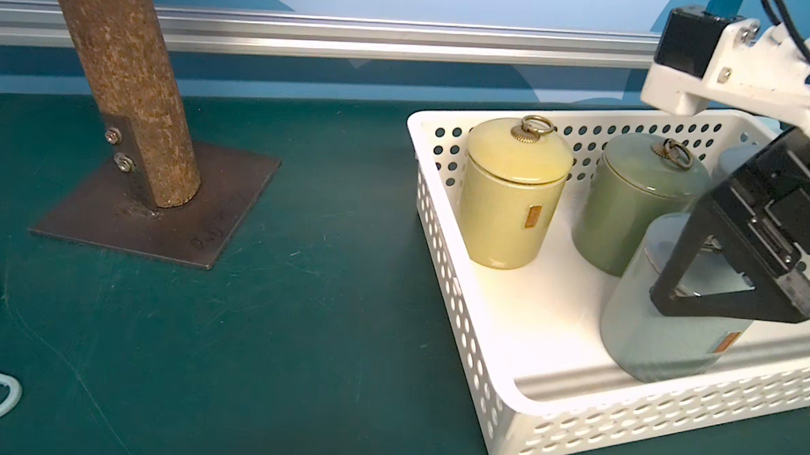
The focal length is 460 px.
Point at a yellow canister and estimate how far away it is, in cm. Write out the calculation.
Pixel: (521, 156)
Edge pixels: (462, 182), (558, 198)
Span in pixels = √((558 − 462)² + (198 − 182)²) = 97 px
True span ≈ 7.0 cm
Distance = focal length × true span ÷ span in pixels = 460 × 7.0 ÷ 97 = 33.2 cm
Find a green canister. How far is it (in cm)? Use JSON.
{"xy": [647, 182], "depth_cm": 32.1}
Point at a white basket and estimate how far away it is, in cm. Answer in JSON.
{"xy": [539, 354], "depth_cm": 31.5}
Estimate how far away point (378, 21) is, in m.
0.481
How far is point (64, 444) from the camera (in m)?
0.246
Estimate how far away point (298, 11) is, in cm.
49.0
